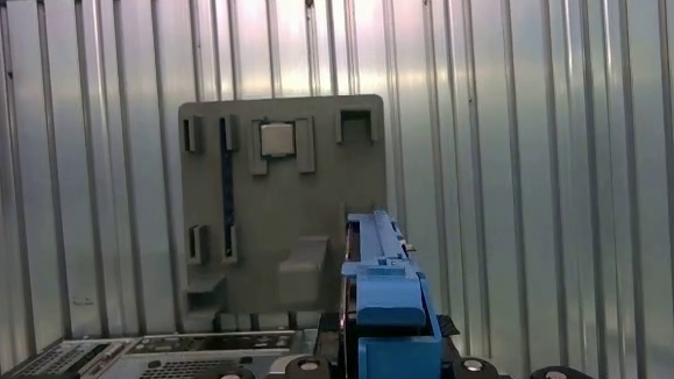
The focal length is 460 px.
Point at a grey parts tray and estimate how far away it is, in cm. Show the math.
Pixel: (276, 169)
Opposite edges: (182, 210), (386, 200)
Apparent size = sqrt((386 - 182)^2 + (210 - 200)^2) = 204 px
Physical size ≈ 20.7 cm
Distance from the camera = focal length * physical size / apparent size = 460 * 20.7 / 204 = 46.7 cm
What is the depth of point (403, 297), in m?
0.124
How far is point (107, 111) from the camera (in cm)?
47.6
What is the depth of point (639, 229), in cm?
47.2
